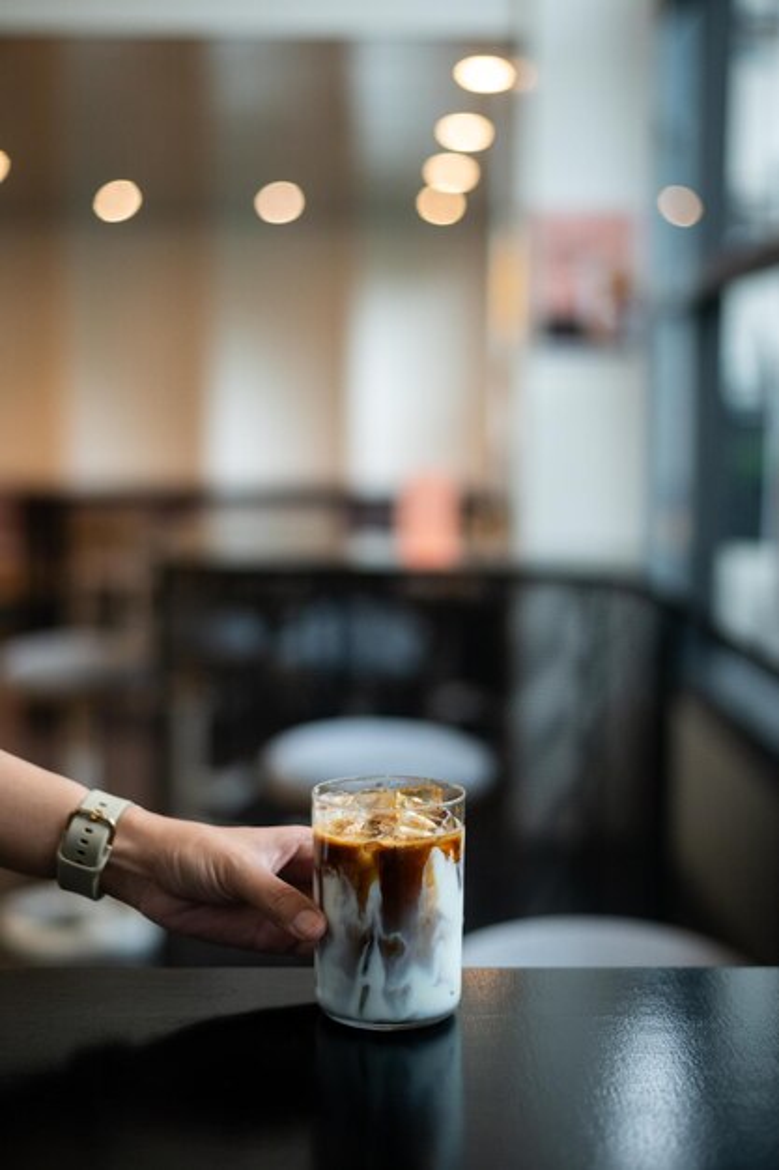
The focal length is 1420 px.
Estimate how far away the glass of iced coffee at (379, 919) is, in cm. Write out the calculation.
Edges: (387, 776), (387, 1031)
Real size ≈ 15.8 cm
Size in the image = 1031 - 776 = 255 px
Depth = focal length × real size / size in the image = 1420 × 15.8 / 255 = 88.0 cm
